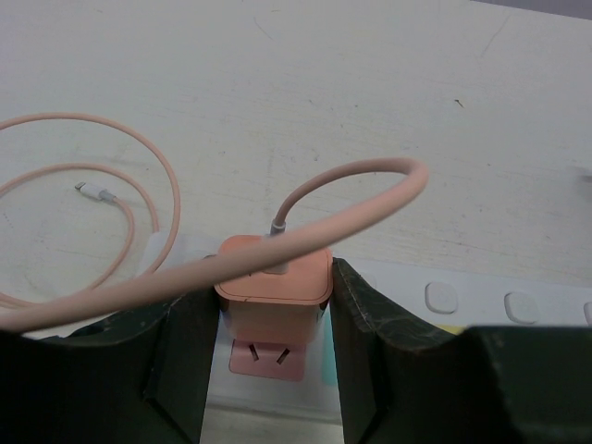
Prompt: distance from camera to the point at column 407, row 332, in metres? Number only.
Response: 0.073

Prompt: What distance is the point at column 520, row 259 from the camera at, in metres? Number only.
Response: 0.234

Prompt: Can you estimate how far the point at column 520, row 259 is from the point at column 377, row 98, in metres? Number only.
Response: 0.164

Prompt: I want to know how far the point at column 377, row 98 is from the camera. Measure in metres. Number only.
Response: 0.301

Prompt: depth check: the point at column 335, row 125 vs the point at column 531, row 44, which is farther
Response: point at column 531, row 44

Prompt: What's the camera's distance to the point at column 263, row 115, in metres? Number only.
Response: 0.284

Prompt: In this picture, how far from the camera is the point at column 468, row 271, in metres? Number only.
Response: 0.228

Prompt: Report the point-to-point distance between the point at column 335, row 125 and the point at column 468, row 271. Measure in metres. Number only.
Response: 0.143

